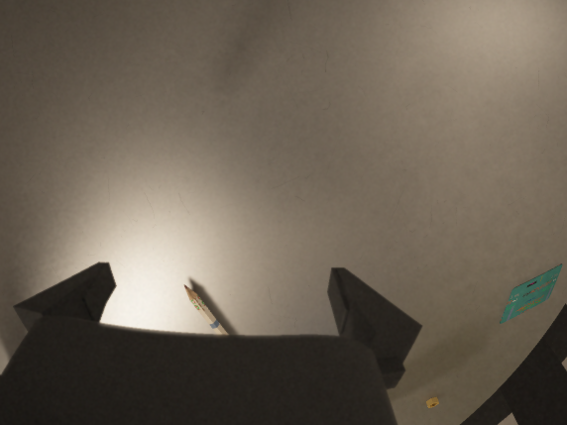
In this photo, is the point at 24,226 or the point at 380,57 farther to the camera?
the point at 24,226

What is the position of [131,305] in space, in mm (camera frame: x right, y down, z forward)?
(-116, 71, 189)

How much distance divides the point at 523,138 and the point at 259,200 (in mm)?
185

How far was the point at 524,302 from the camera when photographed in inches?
8.71

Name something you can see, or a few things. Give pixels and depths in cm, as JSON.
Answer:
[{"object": "nut", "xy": [432, 402], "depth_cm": 28.7}, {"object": "card", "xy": [530, 293], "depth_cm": 21.6}, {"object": "pencil", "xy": [205, 311], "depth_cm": 18.5}]

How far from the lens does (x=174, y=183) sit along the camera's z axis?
150 millimetres

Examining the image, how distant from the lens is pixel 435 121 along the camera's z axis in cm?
14.0

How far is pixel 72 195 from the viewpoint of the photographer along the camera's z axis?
5.83 inches

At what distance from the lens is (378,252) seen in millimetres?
177

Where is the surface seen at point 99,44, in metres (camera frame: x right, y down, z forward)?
(-0.096, -0.090, 0.111)

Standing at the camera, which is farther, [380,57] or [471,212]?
[471,212]

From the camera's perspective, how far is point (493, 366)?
27.9 centimetres

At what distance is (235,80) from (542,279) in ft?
1.10

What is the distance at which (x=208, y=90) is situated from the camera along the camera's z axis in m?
0.13

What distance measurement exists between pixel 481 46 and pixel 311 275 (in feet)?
0.59

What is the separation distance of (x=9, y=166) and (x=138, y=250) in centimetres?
11.9

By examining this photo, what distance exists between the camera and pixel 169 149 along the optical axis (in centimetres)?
14.1
